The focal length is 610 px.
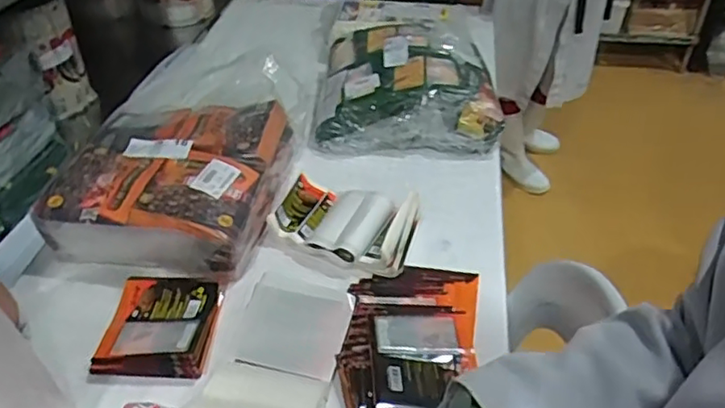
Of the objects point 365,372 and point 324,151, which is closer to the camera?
point 365,372

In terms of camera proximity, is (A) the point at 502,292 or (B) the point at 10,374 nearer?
(B) the point at 10,374

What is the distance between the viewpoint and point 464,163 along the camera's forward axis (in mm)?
1184

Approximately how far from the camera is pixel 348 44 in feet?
4.423

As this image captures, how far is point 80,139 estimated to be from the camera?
1.875 m

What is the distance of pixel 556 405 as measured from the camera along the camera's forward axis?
12.30 inches

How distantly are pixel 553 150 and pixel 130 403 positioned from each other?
196.8 cm

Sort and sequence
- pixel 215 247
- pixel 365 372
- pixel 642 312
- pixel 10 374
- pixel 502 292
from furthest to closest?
pixel 502 292, pixel 215 247, pixel 365 372, pixel 10 374, pixel 642 312

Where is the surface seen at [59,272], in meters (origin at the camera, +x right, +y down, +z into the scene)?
(-0.475, 0.108, 0.960)

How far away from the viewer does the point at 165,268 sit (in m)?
0.949

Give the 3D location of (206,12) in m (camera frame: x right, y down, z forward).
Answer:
(-0.604, -0.740, 2.354)

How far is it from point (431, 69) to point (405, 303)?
21.05 inches

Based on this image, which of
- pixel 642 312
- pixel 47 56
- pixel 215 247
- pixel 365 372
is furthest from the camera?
pixel 47 56

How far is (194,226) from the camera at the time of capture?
2.888ft

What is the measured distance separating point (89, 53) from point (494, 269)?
199.1 centimetres

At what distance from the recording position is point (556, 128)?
2.290 meters

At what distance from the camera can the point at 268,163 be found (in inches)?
40.94

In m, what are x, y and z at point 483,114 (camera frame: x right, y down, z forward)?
(0.231, -0.171, 1.161)

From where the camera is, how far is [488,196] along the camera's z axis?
114.8cm

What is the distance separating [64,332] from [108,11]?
1747mm

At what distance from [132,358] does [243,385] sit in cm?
17.0

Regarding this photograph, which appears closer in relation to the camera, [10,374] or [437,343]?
[10,374]

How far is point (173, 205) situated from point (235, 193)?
0.309 feet
